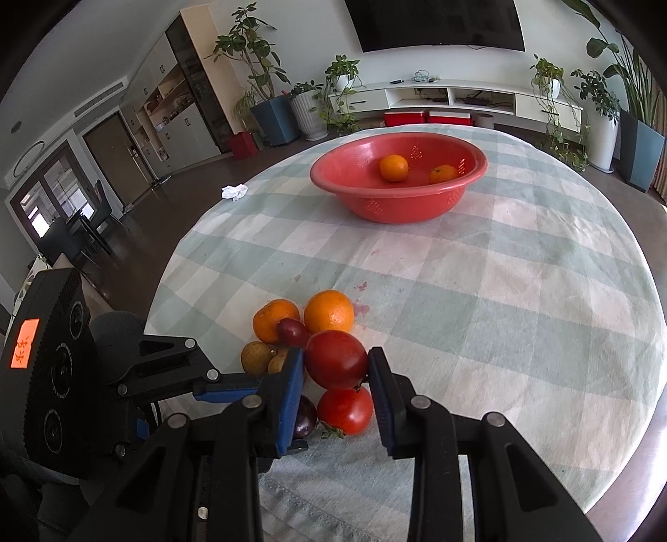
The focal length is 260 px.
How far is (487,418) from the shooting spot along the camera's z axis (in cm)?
6.6

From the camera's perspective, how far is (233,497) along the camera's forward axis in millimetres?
41

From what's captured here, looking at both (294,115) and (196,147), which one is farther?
(196,147)

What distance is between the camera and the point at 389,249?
0.776 ft

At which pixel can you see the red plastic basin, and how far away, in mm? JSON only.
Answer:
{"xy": [398, 200], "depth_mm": 200}

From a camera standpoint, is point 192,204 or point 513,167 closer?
point 513,167

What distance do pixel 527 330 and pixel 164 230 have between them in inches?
105.14

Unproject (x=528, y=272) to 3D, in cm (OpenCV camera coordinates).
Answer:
(16.5, -1.5, 17.1)

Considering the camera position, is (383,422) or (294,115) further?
(294,115)

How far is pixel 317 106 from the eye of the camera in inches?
74.44

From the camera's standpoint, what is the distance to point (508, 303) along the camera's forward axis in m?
0.16

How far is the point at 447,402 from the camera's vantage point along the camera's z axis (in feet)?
0.44

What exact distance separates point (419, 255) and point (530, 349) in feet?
0.41

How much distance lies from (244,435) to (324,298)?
0.389ft

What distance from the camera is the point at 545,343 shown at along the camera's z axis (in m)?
0.13

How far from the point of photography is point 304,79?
74.25 inches

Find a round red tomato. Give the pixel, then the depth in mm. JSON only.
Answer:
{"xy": [336, 360], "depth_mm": 110}

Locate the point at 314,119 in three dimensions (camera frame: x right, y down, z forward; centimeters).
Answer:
(-17.9, -157.6, 198.0)

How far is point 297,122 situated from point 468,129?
2.21 m
